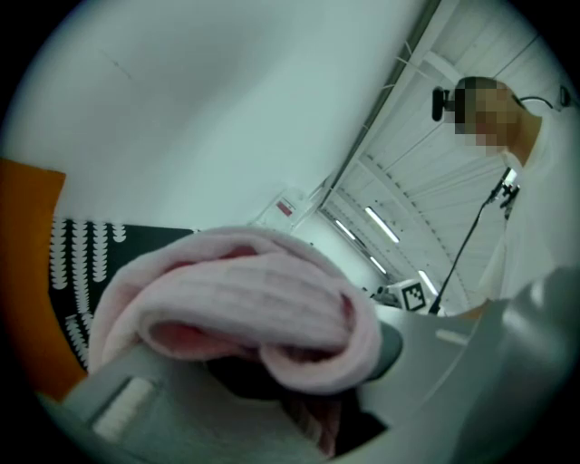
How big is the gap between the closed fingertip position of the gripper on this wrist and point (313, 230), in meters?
6.196

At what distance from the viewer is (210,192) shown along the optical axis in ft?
1.912

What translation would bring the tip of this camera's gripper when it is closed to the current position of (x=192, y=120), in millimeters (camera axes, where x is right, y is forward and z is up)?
(-305, 172, 380)

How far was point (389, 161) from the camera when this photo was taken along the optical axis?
6.169 feet

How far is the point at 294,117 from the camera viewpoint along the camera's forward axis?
603 mm

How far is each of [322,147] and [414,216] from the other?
90.82 inches

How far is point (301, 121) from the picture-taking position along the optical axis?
672mm

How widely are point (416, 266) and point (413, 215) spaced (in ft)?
9.737

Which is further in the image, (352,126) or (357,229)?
(357,229)

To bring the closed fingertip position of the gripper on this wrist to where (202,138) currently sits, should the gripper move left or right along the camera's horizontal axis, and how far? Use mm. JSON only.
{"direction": "left", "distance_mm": 311}

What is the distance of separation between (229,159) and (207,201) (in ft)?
0.774

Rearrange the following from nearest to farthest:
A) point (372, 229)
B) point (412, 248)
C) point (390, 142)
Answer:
point (390, 142) → point (412, 248) → point (372, 229)

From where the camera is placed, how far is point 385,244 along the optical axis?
4387 mm

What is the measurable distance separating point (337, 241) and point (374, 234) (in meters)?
1.788

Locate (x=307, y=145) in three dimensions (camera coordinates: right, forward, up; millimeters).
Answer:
(111, 961, 672)

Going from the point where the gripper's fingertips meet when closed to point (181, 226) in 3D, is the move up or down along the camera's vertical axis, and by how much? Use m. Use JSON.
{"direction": "up", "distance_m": 0.080}

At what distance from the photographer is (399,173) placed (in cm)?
188.7

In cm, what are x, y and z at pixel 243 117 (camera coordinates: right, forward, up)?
(-18.7, 40.7, 42.7)

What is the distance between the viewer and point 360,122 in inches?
53.19

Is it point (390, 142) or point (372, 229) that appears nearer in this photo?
point (390, 142)

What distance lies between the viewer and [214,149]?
16.89 inches

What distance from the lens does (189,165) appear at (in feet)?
1.287

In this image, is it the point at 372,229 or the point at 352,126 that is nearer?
the point at 352,126

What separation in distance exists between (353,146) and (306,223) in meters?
4.336

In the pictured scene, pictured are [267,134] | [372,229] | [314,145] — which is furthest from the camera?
[372,229]

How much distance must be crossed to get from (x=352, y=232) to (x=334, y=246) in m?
1.035

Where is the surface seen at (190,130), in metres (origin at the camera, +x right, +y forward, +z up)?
(-0.313, 0.302, 0.307)
